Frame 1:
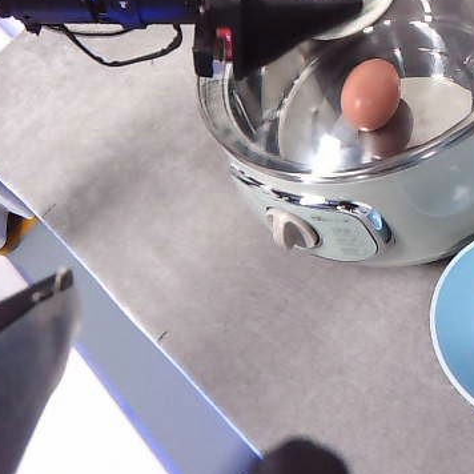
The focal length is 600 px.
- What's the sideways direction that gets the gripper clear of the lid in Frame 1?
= left
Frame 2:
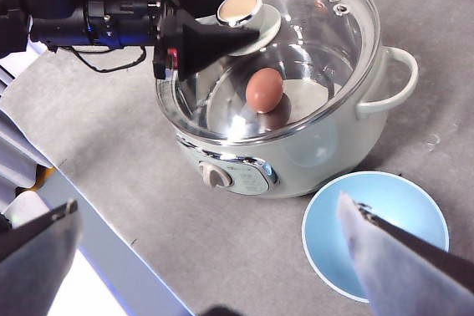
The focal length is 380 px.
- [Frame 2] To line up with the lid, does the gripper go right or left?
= right
